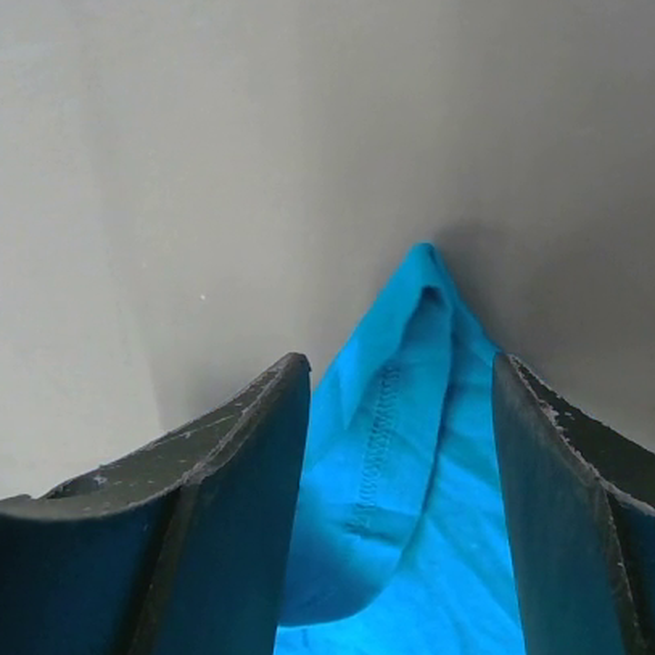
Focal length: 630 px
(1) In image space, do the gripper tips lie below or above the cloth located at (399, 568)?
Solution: above
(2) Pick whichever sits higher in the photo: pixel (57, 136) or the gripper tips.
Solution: pixel (57, 136)
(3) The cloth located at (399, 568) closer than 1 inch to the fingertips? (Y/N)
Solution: N
